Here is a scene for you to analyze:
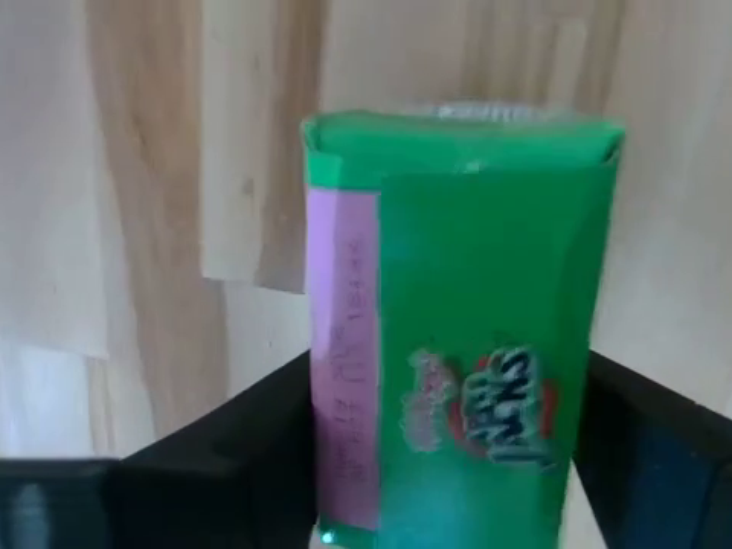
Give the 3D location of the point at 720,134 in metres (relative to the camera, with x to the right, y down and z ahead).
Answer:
(0.116, -0.046, 0.152)

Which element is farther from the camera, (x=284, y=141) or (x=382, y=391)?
(x=284, y=141)

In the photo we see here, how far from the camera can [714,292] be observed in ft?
0.546

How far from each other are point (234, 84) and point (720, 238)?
17.9 centimetres

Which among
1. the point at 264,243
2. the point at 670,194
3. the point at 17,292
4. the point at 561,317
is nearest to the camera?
the point at 561,317

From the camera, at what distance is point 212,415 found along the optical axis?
70 mm

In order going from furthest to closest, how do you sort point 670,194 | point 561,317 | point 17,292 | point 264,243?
point 17,292, point 264,243, point 670,194, point 561,317

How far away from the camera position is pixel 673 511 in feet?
0.205

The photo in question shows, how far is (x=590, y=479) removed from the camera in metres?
0.085

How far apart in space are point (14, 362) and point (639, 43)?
11.12 inches

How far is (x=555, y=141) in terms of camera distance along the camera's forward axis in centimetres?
5.3

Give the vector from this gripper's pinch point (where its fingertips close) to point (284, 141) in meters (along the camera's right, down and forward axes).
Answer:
(-0.049, -0.068, 0.073)

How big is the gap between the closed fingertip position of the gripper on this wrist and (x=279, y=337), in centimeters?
11.2

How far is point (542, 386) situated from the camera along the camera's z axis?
59 millimetres

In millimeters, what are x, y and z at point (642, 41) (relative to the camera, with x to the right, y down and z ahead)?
(88, -74, 149)

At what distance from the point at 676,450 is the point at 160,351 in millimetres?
203

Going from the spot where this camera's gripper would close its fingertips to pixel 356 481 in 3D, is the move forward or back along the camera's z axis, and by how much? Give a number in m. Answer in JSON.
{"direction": "back", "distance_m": 0.041}

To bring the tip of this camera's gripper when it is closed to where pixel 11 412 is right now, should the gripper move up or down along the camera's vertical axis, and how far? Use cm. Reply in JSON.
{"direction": "down", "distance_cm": 4.5}

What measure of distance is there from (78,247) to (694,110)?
0.771ft

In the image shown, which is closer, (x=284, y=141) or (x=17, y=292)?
(x=284, y=141)

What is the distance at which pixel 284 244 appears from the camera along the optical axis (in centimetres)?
19.3

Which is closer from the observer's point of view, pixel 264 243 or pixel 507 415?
pixel 507 415

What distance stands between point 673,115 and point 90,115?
0.677ft

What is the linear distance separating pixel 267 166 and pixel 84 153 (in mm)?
72

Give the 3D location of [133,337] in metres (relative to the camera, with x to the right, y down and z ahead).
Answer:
(-0.099, 0.027, 0.219)

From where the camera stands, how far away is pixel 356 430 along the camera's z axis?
0.212 ft

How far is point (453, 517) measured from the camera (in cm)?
6.6
